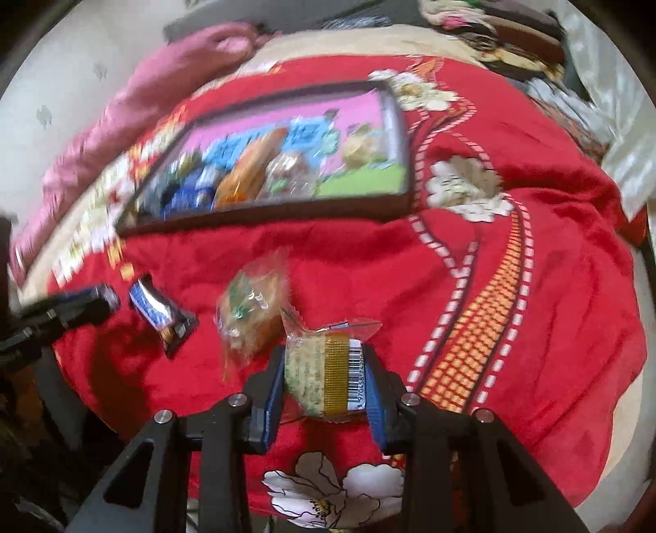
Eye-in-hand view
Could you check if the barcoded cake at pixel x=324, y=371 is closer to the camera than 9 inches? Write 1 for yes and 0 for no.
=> 1
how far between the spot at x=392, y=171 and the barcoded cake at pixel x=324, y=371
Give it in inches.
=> Best guess: 4.9 inches.
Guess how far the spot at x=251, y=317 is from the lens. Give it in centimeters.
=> Roughly 13.2 centimeters from the viewpoint.
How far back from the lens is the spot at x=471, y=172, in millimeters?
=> The spot at x=471, y=172 sits about 175 millimeters away.
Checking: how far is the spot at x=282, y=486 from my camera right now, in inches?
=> It's about 4.6 inches away.
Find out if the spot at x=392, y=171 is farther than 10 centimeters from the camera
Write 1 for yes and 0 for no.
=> 1
